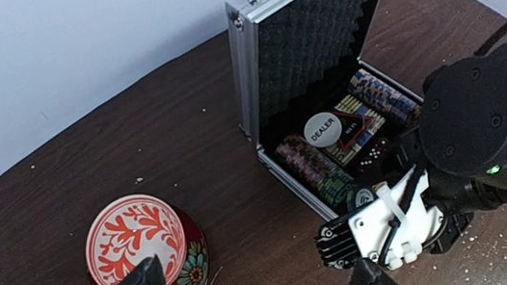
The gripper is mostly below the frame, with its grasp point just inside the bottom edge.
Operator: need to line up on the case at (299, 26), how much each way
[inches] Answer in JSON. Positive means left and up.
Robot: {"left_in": -1.6, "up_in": 1.4}
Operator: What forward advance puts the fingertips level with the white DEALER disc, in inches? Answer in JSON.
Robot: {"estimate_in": 11.1}
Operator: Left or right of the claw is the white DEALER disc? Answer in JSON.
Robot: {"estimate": "right"}
